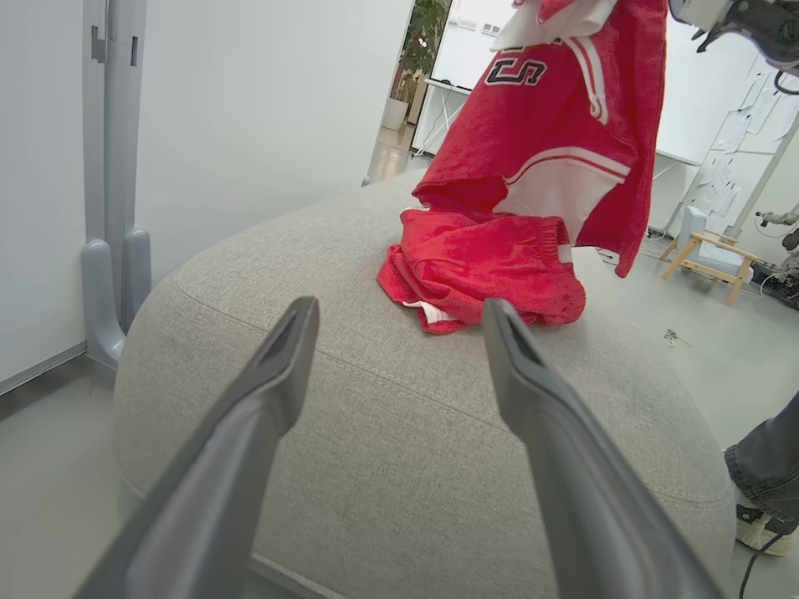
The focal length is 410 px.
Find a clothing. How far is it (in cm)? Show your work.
Location: (545, 156)
Edges: (453, 125), (648, 210)
Size in the image = sqrt((648 - 453)**2 + (210 - 125)**2) = 213 px
Real size ~ 19.8 cm
Depth = focal length * real size / size in the image = 410 * 19.8 / 213 = 38.1 cm
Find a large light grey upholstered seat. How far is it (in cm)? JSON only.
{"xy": [401, 517], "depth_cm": 29.7}
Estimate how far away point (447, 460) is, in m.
0.29
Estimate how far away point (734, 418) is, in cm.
114.5
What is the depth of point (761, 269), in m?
2.60
